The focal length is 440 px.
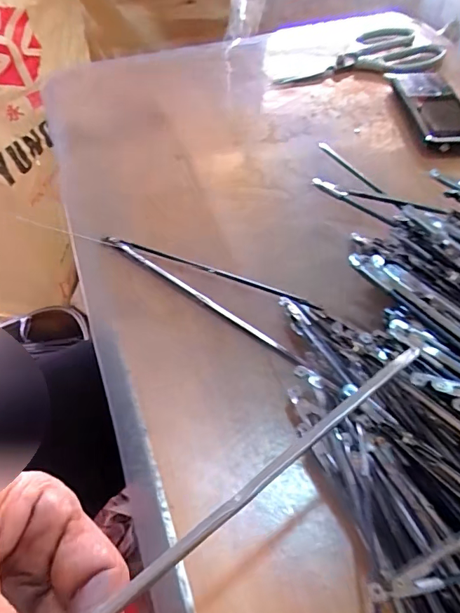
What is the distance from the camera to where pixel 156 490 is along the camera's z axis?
0.728ft

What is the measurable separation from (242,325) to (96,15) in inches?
29.95

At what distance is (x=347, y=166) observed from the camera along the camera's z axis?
0.375m

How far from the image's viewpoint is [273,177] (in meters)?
0.376

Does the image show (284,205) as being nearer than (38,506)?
No

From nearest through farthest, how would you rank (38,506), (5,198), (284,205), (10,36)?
(38,506), (284,205), (10,36), (5,198)

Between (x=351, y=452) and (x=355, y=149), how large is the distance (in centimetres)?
28.7

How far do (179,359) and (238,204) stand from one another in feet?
0.495

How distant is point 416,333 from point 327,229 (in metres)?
0.135

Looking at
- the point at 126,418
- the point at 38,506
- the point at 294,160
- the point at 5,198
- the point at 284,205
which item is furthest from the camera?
the point at 5,198

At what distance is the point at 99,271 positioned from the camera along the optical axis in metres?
0.312

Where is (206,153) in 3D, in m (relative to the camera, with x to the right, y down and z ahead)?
(-0.021, -0.139, 0.396)

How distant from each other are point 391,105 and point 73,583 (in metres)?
0.475

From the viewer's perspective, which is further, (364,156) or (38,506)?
(364,156)

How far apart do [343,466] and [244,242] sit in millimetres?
182

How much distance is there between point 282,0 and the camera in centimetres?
80.4

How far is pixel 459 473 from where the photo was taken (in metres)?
0.186

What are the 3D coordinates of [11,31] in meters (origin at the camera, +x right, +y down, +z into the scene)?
(-0.302, -0.380, 0.605)

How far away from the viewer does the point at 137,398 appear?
25.4 centimetres

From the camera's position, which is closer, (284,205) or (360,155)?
(284,205)

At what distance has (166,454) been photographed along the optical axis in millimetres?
236

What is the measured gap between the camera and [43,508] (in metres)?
0.163

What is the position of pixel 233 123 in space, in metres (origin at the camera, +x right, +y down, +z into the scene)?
(0.003, -0.178, 0.425)
